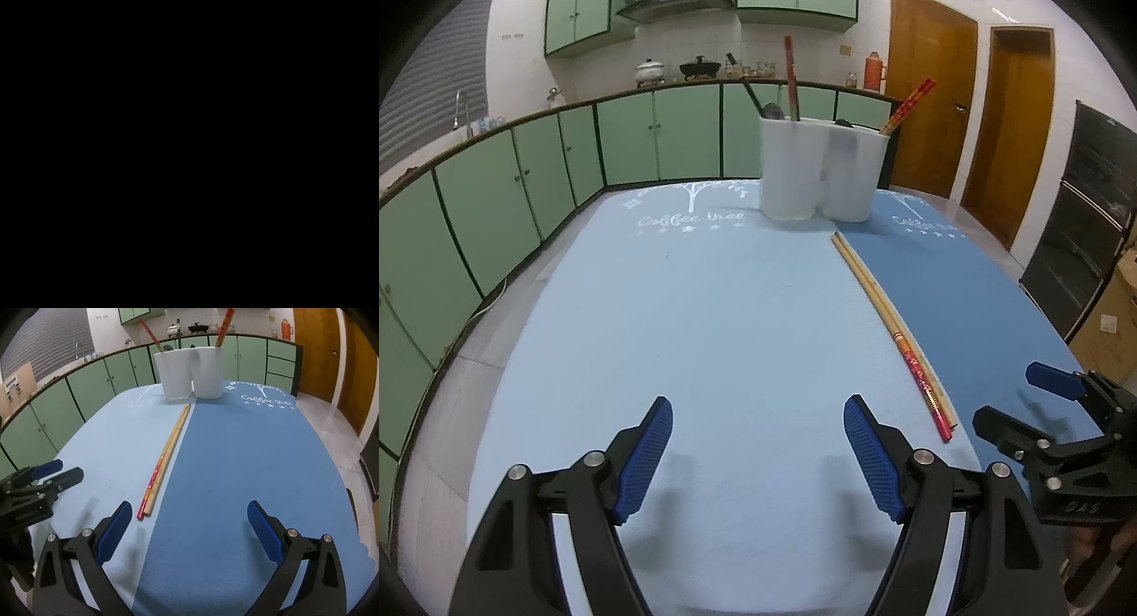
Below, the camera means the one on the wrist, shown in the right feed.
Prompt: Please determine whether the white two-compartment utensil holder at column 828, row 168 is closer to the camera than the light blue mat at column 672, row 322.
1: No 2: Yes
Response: 1

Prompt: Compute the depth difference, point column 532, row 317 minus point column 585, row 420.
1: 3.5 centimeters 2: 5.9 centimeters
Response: 2

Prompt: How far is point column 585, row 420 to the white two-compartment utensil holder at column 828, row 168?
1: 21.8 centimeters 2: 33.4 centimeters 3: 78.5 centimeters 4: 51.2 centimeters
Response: 2

